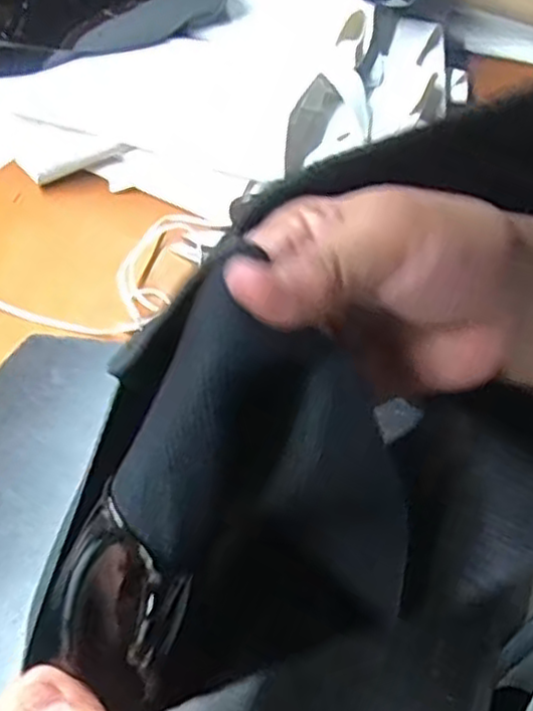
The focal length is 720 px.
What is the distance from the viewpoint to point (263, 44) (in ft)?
1.60

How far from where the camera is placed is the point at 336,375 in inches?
8.48

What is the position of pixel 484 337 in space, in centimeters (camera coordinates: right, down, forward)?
(7.3, -0.6, 24.6)

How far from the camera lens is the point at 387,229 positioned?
0.711 feet

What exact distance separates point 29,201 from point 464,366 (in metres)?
0.38

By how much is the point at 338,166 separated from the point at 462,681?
0.25 metres

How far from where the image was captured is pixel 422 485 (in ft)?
0.82

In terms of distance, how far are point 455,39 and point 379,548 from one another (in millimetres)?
466

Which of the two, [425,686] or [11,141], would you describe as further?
[11,141]

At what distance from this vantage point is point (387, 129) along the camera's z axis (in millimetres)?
511

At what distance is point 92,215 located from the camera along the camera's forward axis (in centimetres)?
51.9

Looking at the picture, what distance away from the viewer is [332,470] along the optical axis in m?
0.22

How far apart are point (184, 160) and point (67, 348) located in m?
0.16

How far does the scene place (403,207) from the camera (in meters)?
0.22

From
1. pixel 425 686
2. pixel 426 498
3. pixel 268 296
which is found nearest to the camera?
pixel 268 296

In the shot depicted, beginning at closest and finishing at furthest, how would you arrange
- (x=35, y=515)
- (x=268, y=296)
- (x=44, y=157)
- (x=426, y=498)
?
1. (x=268, y=296)
2. (x=426, y=498)
3. (x=35, y=515)
4. (x=44, y=157)

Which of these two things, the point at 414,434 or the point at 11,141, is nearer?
the point at 414,434

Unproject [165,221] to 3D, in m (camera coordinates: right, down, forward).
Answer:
(-0.070, -0.092, 0.497)

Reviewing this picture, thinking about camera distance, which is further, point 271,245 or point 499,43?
point 499,43

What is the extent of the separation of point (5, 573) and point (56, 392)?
10.6 cm

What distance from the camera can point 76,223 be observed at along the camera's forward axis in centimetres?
51.5

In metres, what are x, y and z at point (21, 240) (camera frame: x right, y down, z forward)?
(-0.172, -0.081, 0.506)

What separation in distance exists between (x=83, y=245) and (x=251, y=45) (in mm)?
178
